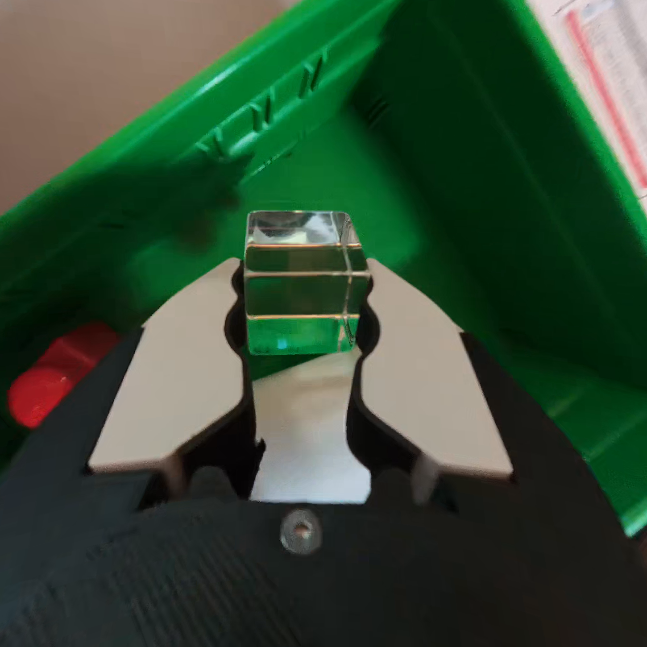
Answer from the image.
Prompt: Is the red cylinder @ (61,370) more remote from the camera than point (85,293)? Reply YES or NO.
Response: NO

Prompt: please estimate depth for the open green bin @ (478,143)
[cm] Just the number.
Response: 14.7

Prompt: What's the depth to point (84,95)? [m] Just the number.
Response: 0.166

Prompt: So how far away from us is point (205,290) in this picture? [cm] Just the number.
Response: 10.6

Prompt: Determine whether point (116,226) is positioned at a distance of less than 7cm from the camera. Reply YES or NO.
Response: NO

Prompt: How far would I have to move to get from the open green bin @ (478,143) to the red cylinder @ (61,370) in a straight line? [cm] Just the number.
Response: 19.7

